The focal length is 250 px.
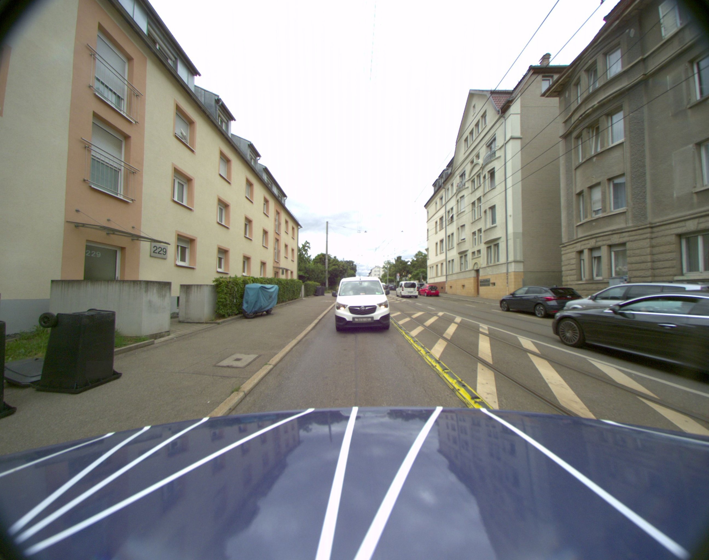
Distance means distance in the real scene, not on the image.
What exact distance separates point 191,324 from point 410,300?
20.0m

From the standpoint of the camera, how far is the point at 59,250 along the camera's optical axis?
6.16 meters

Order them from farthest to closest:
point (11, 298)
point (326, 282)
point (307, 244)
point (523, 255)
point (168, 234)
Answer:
point (307, 244) > point (326, 282) > point (523, 255) > point (168, 234) > point (11, 298)

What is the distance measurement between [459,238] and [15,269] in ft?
99.3

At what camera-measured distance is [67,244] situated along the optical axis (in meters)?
6.31

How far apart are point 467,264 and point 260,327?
2499cm

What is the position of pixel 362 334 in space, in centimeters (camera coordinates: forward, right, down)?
(816, 23, 171)

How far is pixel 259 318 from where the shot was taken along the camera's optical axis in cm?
1075

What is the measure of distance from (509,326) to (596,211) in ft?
28.7

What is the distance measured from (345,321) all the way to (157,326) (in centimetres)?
478

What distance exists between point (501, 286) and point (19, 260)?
81.0ft

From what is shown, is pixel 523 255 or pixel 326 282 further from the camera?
pixel 326 282

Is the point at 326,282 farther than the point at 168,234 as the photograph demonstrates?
Yes

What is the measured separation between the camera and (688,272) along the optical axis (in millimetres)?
9750

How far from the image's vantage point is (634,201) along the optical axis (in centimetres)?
1104

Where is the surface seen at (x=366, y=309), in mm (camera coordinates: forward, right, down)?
(7521, 320, 807)

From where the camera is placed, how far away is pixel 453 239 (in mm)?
31638

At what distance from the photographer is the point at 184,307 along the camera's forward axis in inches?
319

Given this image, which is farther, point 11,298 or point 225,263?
point 225,263

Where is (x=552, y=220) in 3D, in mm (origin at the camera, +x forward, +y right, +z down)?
(19119, 15140, -4751)

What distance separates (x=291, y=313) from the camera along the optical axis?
1274 cm

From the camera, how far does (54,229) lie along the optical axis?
6031 millimetres

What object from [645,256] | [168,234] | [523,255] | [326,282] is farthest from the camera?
[326,282]
